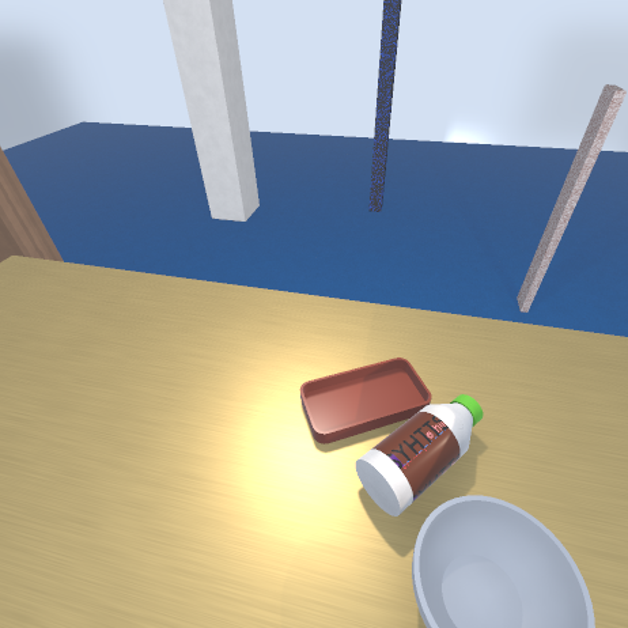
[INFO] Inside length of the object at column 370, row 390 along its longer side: 124 mm
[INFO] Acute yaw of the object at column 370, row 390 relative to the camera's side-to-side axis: 17 deg
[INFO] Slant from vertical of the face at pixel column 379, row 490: 0 deg
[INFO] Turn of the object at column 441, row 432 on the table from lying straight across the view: 37 deg
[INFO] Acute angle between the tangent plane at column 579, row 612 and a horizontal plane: 84 deg
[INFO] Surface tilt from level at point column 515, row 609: 1 deg
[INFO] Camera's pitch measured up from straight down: 50 deg
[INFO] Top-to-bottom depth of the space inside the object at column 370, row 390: 15 mm
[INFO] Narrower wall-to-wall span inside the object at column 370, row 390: 63 mm
